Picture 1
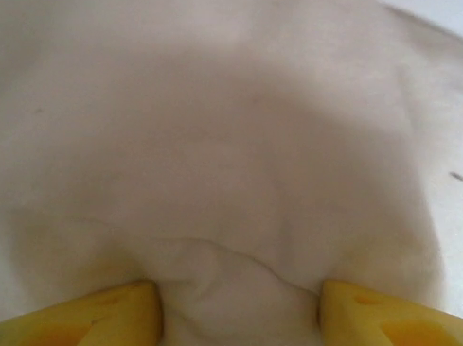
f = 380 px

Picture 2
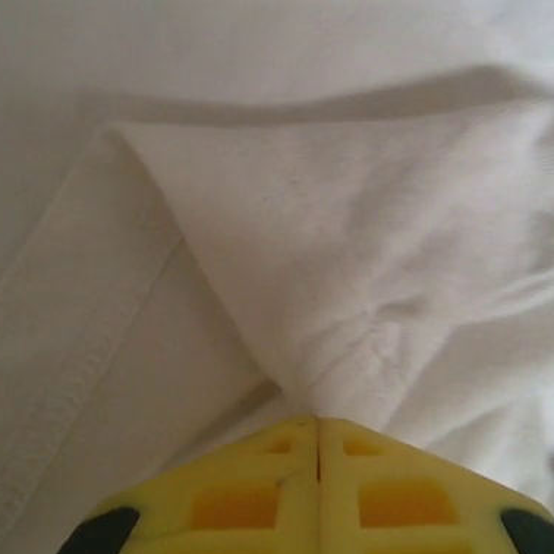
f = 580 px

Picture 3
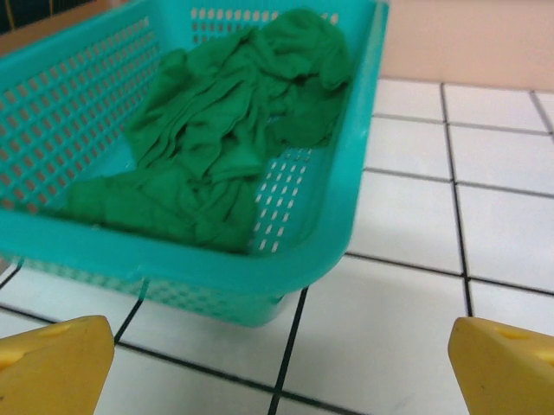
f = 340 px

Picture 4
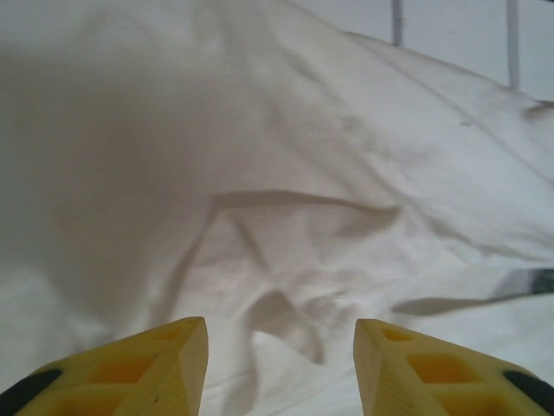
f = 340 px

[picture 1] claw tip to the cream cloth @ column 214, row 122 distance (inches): 1.7
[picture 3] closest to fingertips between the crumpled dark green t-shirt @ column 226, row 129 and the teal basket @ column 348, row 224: teal basket
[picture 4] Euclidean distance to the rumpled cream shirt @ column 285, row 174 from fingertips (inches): 4.0
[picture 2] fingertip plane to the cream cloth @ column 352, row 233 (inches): 1.2
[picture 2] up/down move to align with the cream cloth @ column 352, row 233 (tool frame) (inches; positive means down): -0.9
